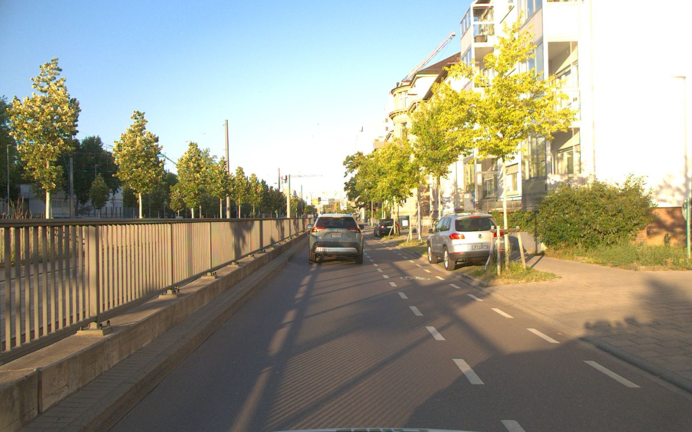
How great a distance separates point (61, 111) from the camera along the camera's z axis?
18580 mm

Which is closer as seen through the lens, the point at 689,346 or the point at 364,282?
the point at 689,346

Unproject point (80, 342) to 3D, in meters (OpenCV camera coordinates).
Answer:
(-2.31, 1.05, 4.95)

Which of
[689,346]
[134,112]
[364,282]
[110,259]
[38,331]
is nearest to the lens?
[38,331]

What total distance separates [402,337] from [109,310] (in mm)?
3674

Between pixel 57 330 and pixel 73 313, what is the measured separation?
332 millimetres

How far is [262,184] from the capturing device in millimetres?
78434

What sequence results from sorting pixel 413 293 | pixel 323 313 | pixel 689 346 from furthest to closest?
pixel 413 293, pixel 323 313, pixel 689 346

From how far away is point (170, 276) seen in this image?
25.2ft

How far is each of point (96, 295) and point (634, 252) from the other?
45.9 ft

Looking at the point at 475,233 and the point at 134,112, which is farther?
the point at 134,112

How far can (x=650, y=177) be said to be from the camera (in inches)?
801

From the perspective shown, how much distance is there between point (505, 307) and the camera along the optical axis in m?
10.5

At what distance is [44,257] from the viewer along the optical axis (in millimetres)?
4440

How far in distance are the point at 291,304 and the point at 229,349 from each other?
350cm

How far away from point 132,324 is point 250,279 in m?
7.05

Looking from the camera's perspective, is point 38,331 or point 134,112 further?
point 134,112

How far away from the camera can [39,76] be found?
712 inches

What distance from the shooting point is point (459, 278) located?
15.8 meters

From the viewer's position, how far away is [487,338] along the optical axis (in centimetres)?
756

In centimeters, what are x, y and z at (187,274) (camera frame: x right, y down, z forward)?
(-243, 87, 862)

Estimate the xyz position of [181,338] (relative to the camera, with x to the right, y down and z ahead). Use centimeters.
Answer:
(-194, 137, 664)

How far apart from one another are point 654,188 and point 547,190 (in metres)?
4.00
